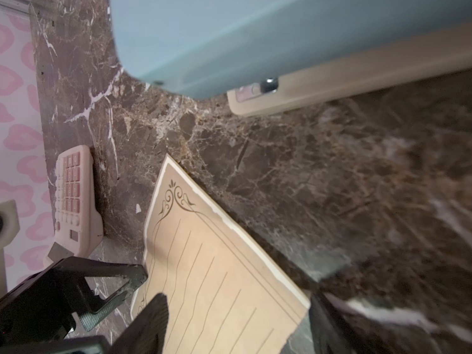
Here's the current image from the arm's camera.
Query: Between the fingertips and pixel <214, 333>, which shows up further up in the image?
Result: The fingertips are further up in the image.
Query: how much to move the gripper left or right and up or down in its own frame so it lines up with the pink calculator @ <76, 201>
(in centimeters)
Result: You'd move 18.1cm to the left and 5.5cm down.
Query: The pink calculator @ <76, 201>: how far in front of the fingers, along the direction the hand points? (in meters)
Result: Close to 0.138m.
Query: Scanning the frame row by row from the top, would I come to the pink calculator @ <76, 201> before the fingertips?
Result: Yes.
